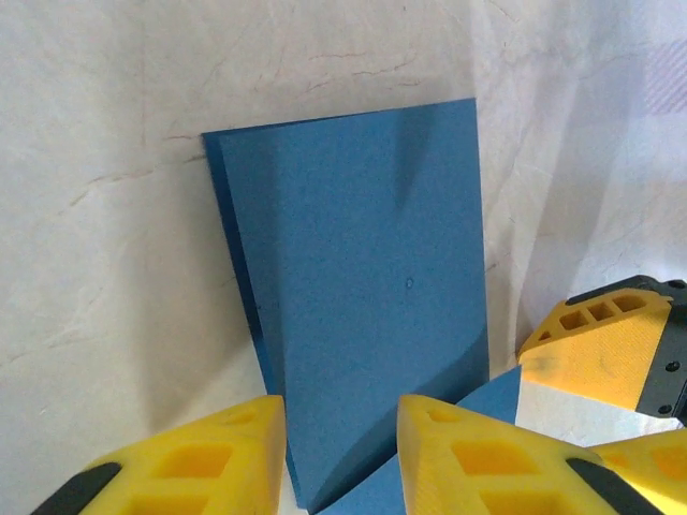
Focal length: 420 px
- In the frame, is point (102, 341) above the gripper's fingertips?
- Yes.
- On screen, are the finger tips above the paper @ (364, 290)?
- No.
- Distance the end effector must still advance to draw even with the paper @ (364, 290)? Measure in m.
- That'd be 0.028 metres.
